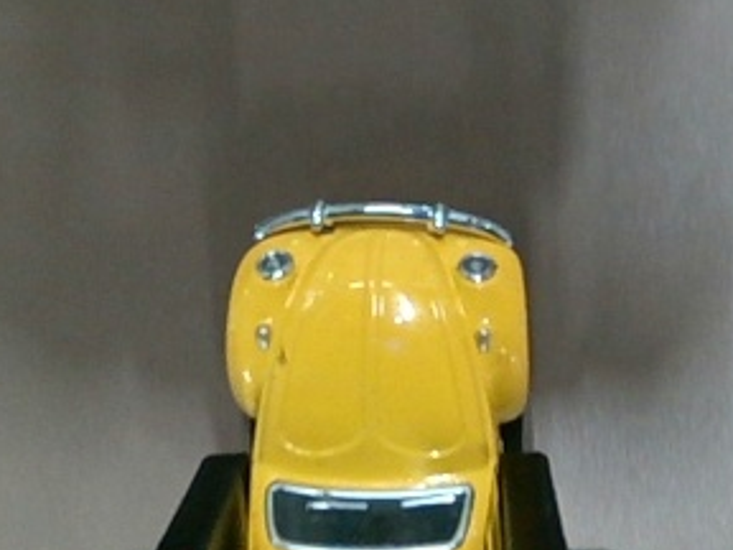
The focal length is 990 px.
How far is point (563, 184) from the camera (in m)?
0.161
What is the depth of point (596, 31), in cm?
15.8
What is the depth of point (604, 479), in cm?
16.8
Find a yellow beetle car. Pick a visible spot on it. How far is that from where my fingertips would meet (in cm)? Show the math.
Where the fingertips would meet: at (376, 500), depth ≈ 16.4 cm
Yellow beetle car: at (375, 322), depth ≈ 13.3 cm
Ahead = object depth − fingertip depth = 13.3 − 16.4 = -3.1 cm
Right of the fingertips ≈ 0.2 cm
Down from the fingertips ≈ -3.5 cm
Distance = √(ahead² + right² + down²) = √((-3.1)² + 0.2² + (-3.5)²) = 4.7 cm
